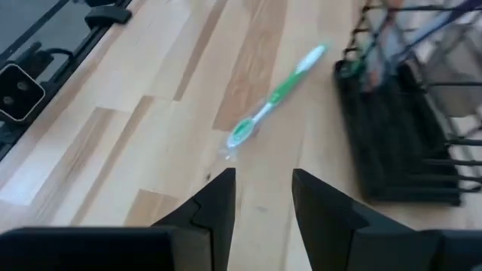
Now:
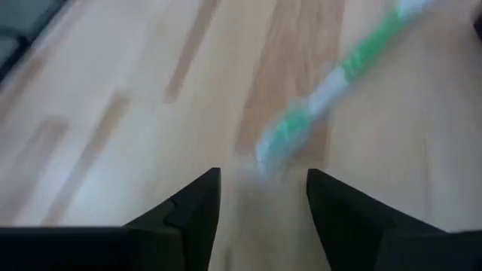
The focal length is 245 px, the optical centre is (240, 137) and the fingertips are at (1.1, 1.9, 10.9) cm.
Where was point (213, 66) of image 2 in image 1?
[203, 83]
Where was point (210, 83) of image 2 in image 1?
[201, 92]
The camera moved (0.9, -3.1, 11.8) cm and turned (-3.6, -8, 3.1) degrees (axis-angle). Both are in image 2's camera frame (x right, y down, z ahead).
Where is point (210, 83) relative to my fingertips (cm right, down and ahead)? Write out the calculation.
Same point in image 1: (201, 92)
Lens distortion: small
With the camera's turn undone = (201, 92) rotated by (3.6, 8, -3.1) degrees = (232, 78)
Parallax in x = 232 - 210 = 22 px
Pixels from centre = 232 - 240 = -8 px
Depth = (focal length * move right - pixels from centre * move ahead) / parallax = (245 * 0.9 - (-8) * 11.8) / 22 = (220.5 - (-94.4)) / 22 = 314.9 / 22 = 14.3 cm
Right of the camera = (x - centre x) * depth / focal length = (210 - 240) * 14.3 / 245 = -1.8 cm
Down from the camera = (y - centre y) * depth / focal length = (83 - 137) * 14.3 / 245 = -3.2 cm
From the fingertips = (right, down, depth) - fingertips = (-1.8, -3.2, 14.3) - (1.1, 1.9, 10.9) = (-2.9, -5.1, 3.4) cm
If I closed now, would that point be between the fingertips? no
